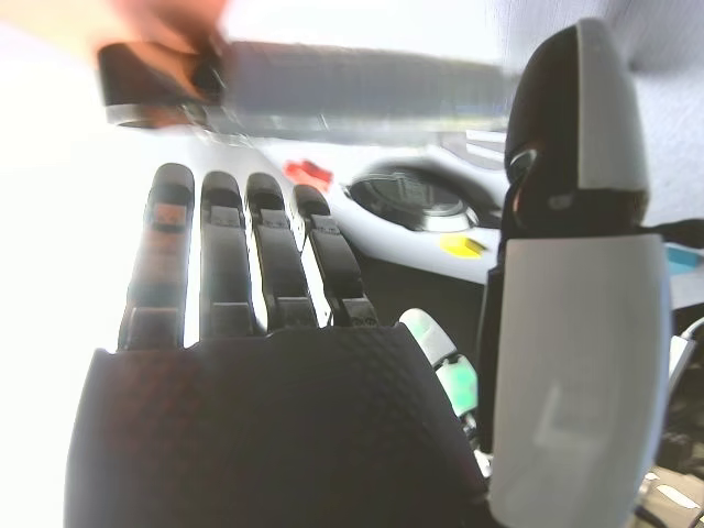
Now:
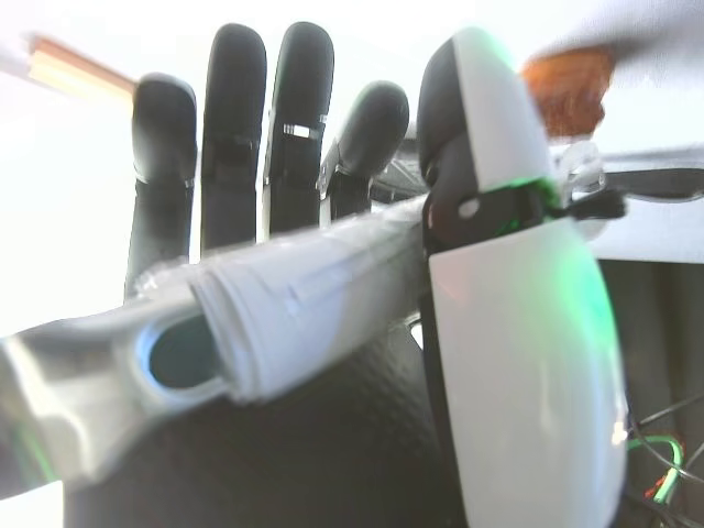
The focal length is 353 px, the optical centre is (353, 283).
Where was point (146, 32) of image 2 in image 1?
[302, 39]
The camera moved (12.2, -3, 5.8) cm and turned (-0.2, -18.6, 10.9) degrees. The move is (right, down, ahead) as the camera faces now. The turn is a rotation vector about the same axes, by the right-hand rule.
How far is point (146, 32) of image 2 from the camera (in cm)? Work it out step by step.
Same point in image 1: (302, 39)
Lens distortion: too large to triangulate
Depth ≈ 18.0 cm
